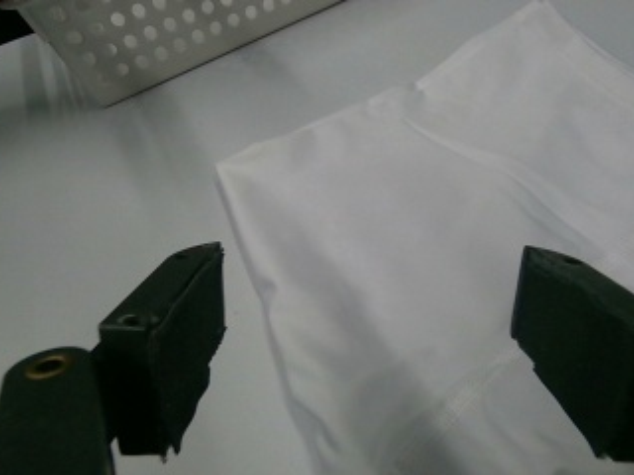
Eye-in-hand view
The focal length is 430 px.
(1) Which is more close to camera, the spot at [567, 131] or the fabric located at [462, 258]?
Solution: The fabric located at [462, 258].
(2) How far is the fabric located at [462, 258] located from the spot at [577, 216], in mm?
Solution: 52 mm.
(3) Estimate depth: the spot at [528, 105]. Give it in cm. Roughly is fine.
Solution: 23 cm.
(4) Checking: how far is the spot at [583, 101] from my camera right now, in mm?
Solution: 215 mm.
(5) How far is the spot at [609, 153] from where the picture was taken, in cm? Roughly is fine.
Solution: 19 cm.
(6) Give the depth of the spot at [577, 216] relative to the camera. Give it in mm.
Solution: 179 mm.
